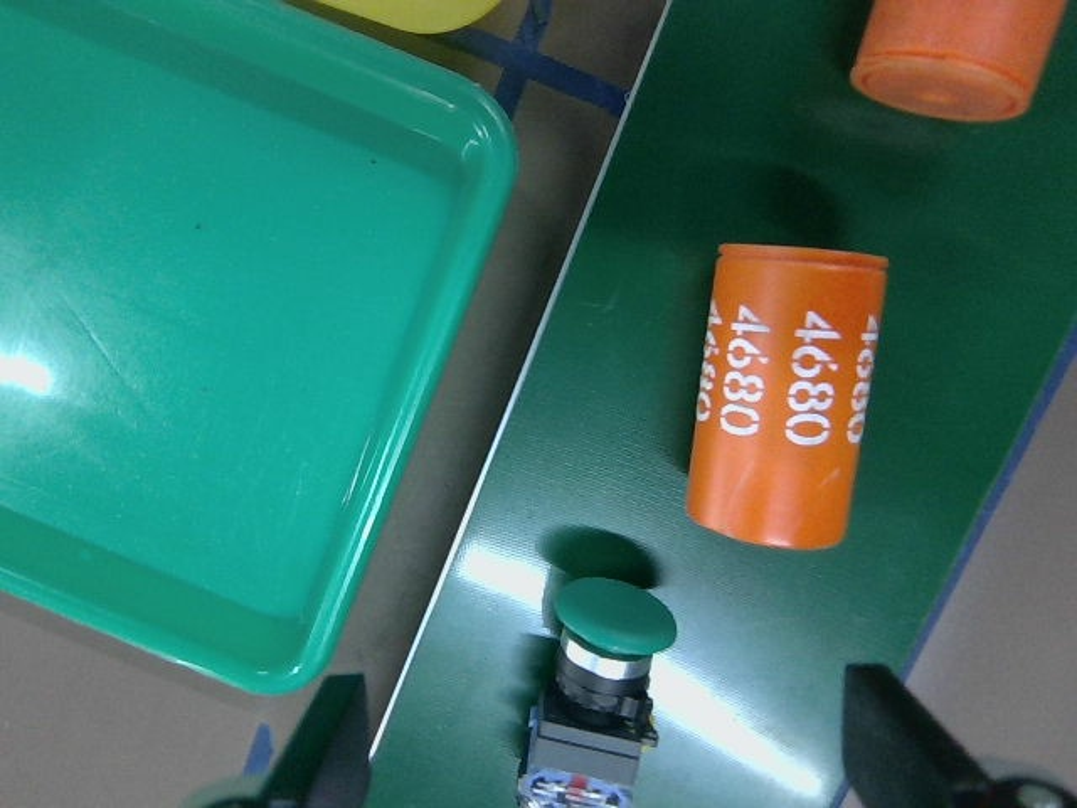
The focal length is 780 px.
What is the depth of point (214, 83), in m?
0.301
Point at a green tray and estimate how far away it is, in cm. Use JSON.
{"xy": [253, 197], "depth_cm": 30.8}
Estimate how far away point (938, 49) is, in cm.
18.8
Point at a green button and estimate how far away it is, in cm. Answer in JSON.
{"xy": [618, 618], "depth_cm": 23.7}
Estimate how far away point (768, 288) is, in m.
0.204
